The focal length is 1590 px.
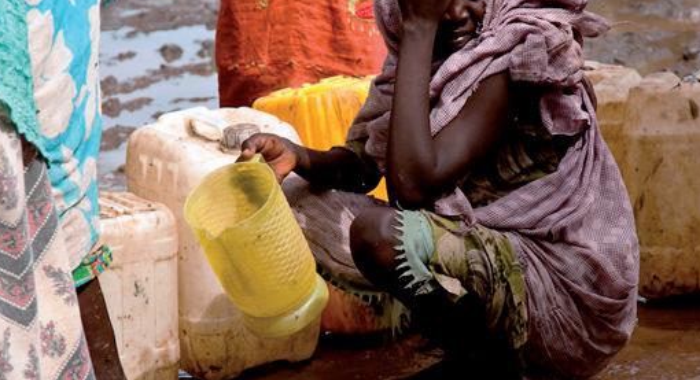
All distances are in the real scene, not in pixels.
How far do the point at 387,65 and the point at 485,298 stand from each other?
644 millimetres

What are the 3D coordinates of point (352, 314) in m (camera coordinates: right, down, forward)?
(0.01, 0.33, 4.17)

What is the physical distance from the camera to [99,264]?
10.7 ft

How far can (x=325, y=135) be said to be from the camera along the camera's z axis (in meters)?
4.17

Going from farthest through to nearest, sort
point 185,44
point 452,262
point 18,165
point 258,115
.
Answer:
1. point 185,44
2. point 258,115
3. point 452,262
4. point 18,165

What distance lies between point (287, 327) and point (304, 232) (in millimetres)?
414

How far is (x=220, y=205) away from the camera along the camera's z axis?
332cm

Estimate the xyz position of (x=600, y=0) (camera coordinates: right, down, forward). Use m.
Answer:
(1.29, -0.98, 8.18)

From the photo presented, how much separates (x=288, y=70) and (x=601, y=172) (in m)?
1.39

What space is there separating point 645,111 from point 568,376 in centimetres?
89

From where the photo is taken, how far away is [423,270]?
3394 millimetres

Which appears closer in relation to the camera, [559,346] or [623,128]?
[559,346]

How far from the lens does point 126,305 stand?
12.2 feet

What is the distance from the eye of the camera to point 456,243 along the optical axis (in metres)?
3.44

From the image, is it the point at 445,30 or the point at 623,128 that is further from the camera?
the point at 623,128

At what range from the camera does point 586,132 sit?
3.63m

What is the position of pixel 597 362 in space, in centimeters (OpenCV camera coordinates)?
(58, 40, 367)

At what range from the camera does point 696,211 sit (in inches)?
166

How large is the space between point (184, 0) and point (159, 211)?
541 cm

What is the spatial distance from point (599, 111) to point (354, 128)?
85cm

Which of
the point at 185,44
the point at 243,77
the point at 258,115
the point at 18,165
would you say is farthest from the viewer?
the point at 185,44

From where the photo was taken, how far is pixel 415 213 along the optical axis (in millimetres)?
3442

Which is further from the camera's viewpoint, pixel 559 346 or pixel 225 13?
pixel 225 13
